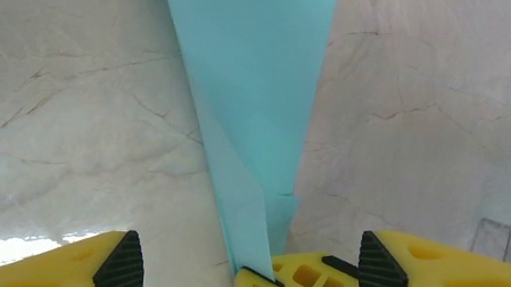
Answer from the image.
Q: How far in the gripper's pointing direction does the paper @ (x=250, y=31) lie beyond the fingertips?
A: Still 116 mm.
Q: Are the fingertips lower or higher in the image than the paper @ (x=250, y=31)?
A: The fingertips are lower in the image.
